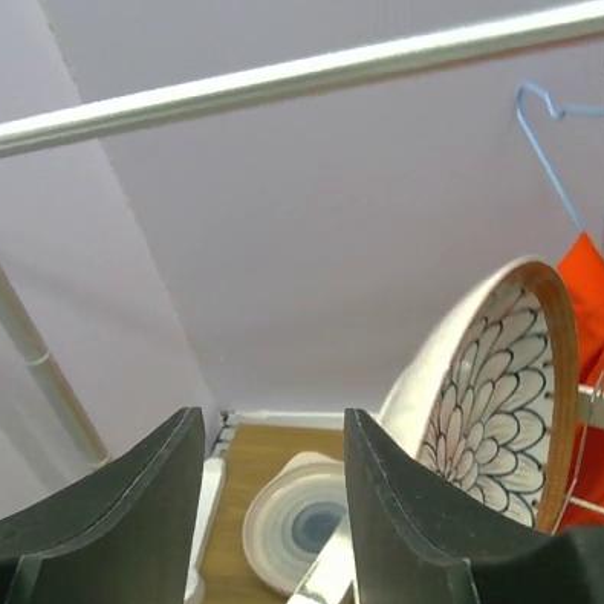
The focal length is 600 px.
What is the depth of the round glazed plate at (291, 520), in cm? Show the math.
Actual span: about 17.3 cm
Edge pixels: (256, 572), (331, 459)
Span in pixels = sqrt((331 - 256)^2 + (572 - 459)^2) = 136 px
Distance = focal length * actual span / span in pixels = 600 * 17.3 / 136 = 76.3 cm
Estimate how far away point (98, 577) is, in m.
0.073
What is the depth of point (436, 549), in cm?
6.5
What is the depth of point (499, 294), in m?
0.245
